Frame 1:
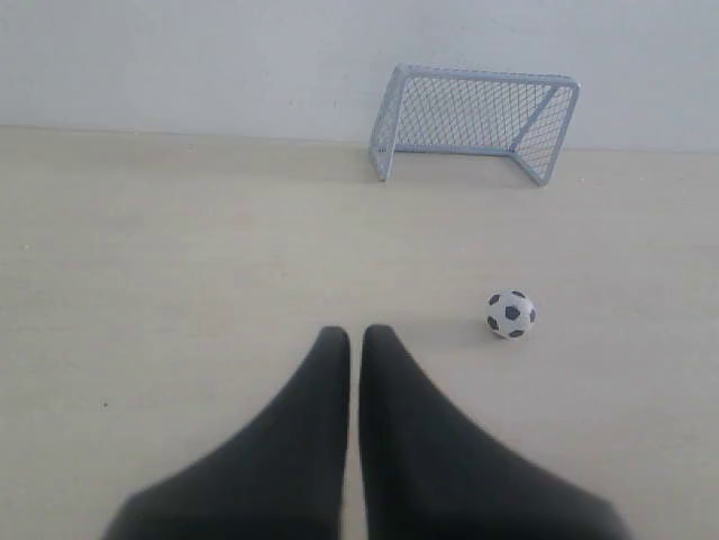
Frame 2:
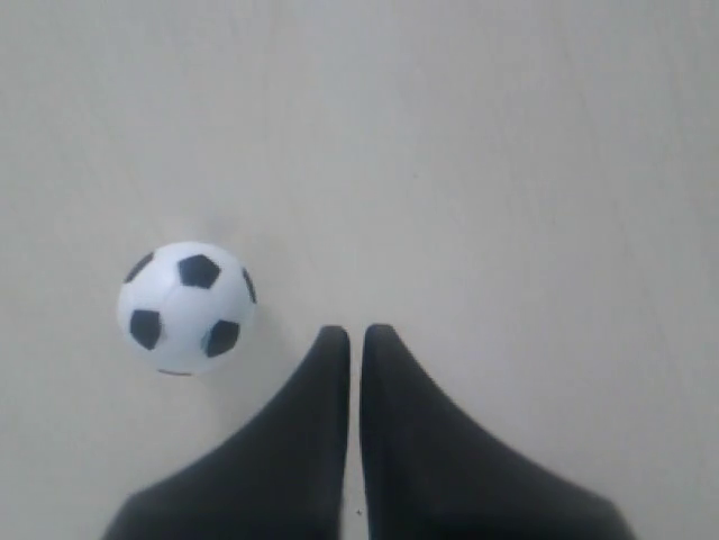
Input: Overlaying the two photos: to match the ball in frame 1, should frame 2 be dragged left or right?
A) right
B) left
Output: A
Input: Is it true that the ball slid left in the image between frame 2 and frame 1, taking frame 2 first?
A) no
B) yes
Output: A
